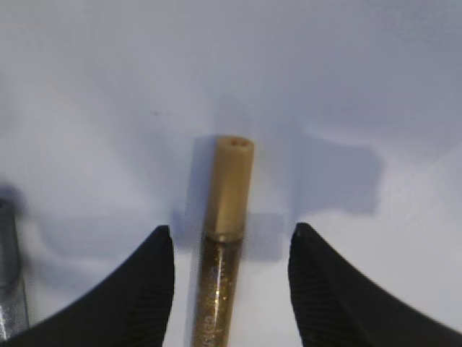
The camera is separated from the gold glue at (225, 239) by 11.5 centimeters.
